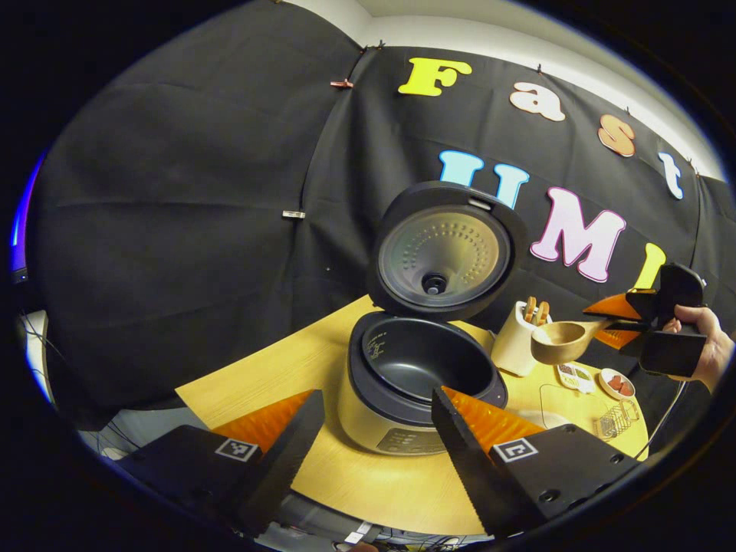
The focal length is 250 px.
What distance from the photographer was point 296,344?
0.48m

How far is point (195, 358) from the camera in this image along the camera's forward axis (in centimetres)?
70.7

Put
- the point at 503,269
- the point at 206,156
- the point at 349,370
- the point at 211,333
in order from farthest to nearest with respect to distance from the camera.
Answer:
the point at 211,333 → the point at 206,156 → the point at 503,269 → the point at 349,370

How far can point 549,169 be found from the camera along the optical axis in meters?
0.60

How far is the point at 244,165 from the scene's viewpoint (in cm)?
65.8

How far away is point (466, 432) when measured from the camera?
0.269 feet

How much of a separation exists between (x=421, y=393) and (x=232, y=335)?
2.617 ft

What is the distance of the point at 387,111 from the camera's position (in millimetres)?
798

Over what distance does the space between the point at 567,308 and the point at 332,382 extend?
0.83 meters

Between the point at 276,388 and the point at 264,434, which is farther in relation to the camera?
the point at 276,388

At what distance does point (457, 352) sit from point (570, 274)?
24.48 inches

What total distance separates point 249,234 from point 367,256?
454 millimetres

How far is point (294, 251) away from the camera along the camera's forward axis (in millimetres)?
1001

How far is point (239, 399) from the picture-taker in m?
0.30

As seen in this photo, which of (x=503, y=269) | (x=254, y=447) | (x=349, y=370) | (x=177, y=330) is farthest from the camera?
(x=177, y=330)

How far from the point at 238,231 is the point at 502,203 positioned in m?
0.79

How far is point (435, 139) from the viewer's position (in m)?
0.76

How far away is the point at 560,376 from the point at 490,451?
28.71 inches

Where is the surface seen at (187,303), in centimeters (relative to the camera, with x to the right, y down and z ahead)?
(-60.3, 9.8, 64.7)

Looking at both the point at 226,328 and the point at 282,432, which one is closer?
the point at 282,432

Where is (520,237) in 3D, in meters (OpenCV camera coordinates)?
(0.213, -0.063, 0.292)

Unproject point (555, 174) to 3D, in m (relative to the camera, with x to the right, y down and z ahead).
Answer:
(0.644, -0.411, 0.594)

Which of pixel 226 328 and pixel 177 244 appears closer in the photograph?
pixel 177 244
